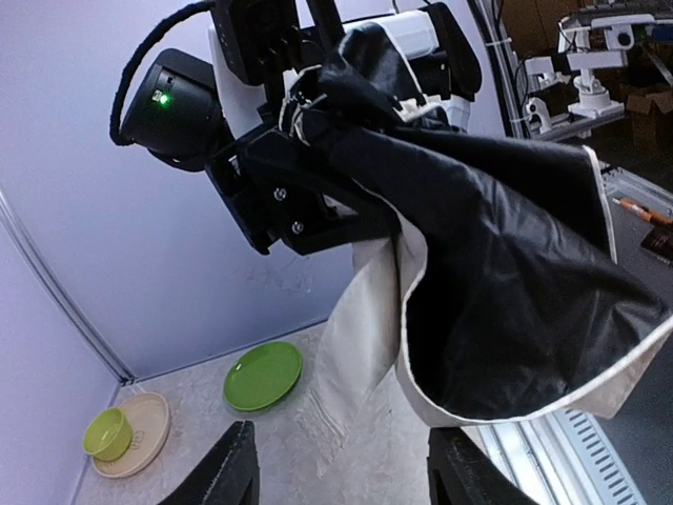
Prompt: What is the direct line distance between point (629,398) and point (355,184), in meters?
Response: Approximately 0.420 meters.

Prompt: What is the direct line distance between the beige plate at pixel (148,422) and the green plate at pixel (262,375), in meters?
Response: Approximately 0.254 meters.

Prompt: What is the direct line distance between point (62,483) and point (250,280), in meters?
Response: Approximately 0.586 meters.

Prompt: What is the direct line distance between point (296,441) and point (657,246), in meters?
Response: Approximately 0.652 meters.

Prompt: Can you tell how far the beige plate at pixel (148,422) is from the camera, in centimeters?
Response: The beige plate at pixel (148,422) sits about 59.0 centimeters away.

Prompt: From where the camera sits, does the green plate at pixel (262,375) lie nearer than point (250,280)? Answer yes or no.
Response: Yes.

